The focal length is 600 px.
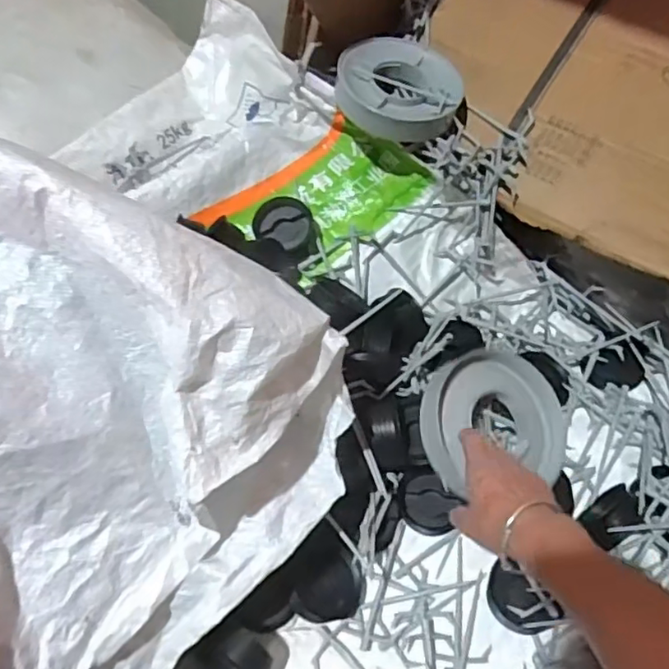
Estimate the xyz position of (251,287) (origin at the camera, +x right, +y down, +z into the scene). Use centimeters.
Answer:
(-6.5, -3.7, 46.8)

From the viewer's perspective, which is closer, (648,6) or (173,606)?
(173,606)

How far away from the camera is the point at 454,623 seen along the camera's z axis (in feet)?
1.984

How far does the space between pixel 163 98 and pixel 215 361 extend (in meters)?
0.534

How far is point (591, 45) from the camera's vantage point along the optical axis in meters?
0.739

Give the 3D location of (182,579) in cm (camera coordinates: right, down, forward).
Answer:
(-12.5, 20.2, 49.4)

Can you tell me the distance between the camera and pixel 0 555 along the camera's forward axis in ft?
1.470

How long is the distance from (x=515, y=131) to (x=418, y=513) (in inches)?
18.79

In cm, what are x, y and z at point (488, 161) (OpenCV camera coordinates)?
(18.8, -21.1, 73.2)

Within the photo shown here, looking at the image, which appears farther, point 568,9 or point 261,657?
point 568,9

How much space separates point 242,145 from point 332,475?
0.450 meters

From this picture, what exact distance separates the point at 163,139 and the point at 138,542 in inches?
21.21

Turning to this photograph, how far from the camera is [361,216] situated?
0.763 m

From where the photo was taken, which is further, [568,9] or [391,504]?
[568,9]

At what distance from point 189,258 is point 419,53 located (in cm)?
49.5

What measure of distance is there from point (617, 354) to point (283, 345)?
1.512ft

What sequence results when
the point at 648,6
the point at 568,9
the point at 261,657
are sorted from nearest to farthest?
the point at 261,657 < the point at 648,6 < the point at 568,9

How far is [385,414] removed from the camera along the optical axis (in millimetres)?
616

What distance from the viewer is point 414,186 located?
2.588 ft

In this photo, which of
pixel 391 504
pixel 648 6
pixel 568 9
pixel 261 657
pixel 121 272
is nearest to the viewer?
pixel 121 272

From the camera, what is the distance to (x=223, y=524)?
510 mm

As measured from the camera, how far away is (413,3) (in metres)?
0.804

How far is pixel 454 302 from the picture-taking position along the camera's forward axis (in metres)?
0.780
